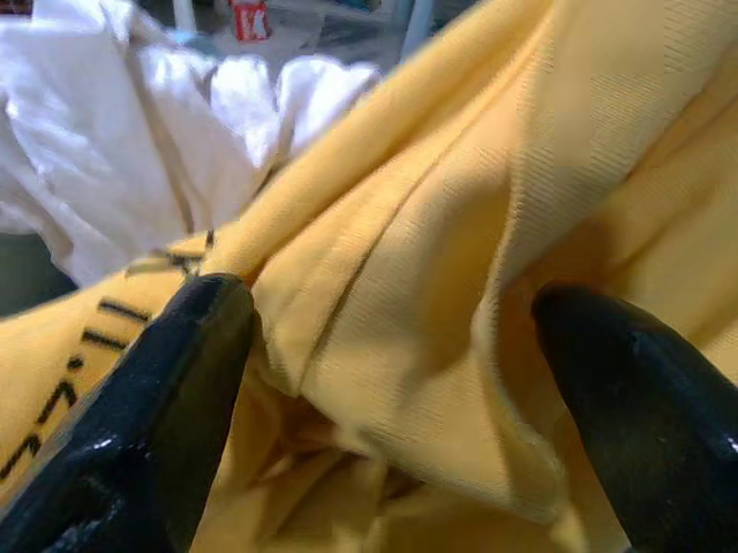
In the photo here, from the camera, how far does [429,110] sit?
9.5 centimetres

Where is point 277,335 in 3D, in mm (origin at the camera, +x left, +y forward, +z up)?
(20, 96, -12)

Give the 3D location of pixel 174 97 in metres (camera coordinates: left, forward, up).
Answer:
(0.103, 0.240, 0.093)

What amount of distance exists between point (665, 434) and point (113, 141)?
0.252 m

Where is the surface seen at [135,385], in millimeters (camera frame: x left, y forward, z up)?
(32, 63, -15)

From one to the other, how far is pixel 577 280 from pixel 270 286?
2.63 inches

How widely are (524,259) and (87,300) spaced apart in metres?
0.098

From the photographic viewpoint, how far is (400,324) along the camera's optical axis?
8.8 centimetres

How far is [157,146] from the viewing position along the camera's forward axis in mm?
239

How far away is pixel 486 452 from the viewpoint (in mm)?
88

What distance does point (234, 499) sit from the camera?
4.35 inches

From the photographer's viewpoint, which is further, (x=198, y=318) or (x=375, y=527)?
(x=375, y=527)

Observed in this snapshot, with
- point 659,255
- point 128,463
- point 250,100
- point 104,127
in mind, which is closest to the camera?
point 128,463

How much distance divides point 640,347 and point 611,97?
0.040 meters

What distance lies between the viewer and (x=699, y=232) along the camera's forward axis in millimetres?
100

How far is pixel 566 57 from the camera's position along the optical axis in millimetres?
77

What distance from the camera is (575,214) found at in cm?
8.1

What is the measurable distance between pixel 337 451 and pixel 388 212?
0.062 metres

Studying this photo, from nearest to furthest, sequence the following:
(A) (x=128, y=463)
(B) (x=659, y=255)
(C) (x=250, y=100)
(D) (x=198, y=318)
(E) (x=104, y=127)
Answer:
(A) (x=128, y=463) < (D) (x=198, y=318) < (B) (x=659, y=255) < (E) (x=104, y=127) < (C) (x=250, y=100)

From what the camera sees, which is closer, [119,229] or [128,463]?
[128,463]

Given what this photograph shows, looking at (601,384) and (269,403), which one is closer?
(601,384)

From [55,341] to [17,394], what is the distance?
12mm

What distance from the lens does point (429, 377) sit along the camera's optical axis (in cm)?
9.0
